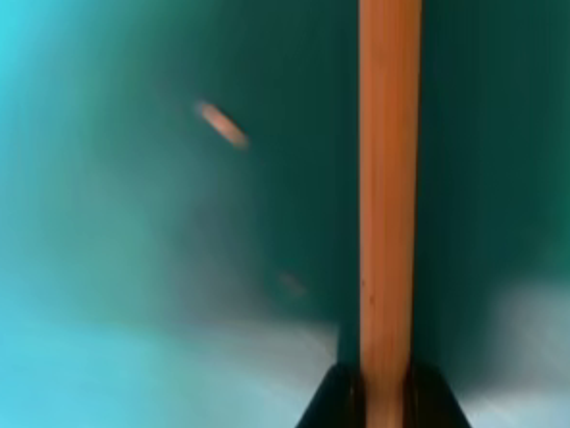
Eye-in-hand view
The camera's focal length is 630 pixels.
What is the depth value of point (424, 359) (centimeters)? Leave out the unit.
9.4

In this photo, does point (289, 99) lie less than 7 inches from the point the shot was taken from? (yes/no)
yes

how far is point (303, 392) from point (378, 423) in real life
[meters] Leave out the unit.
0.013

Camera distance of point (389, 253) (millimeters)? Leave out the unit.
87

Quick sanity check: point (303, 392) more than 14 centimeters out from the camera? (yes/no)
no

